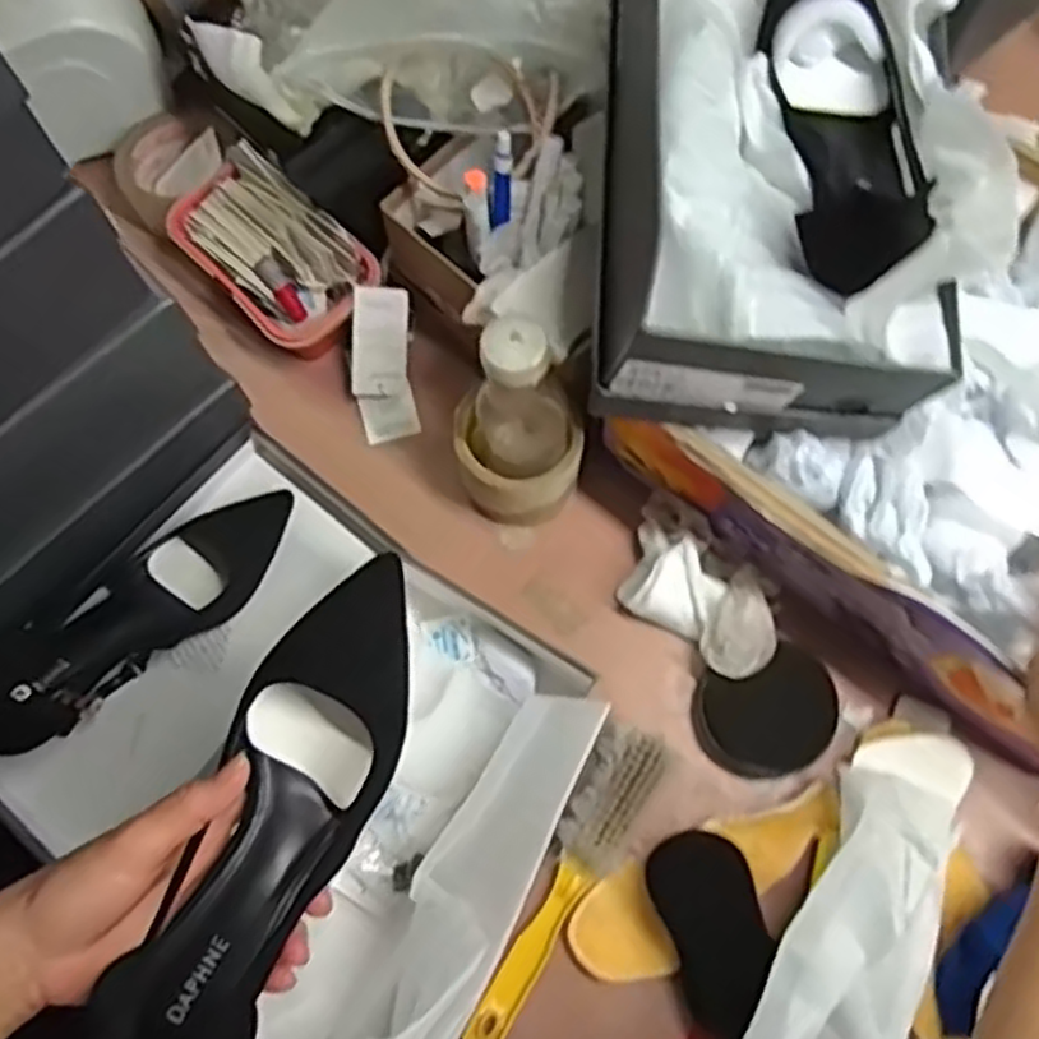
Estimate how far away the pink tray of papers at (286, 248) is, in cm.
71.8
